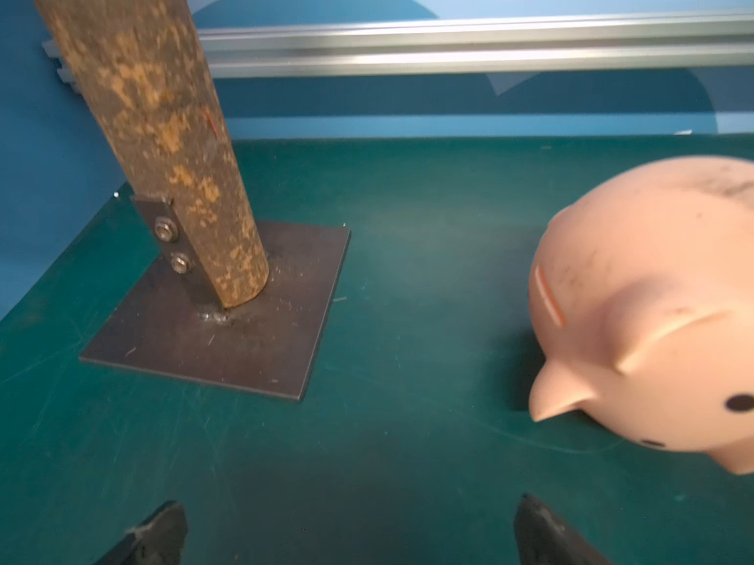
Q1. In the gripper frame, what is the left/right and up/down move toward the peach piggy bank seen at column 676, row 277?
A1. Right: 0.102 m, then up: 0.049 m

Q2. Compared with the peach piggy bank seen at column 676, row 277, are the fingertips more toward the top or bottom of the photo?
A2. Bottom

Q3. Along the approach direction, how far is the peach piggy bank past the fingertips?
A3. 0.032 m

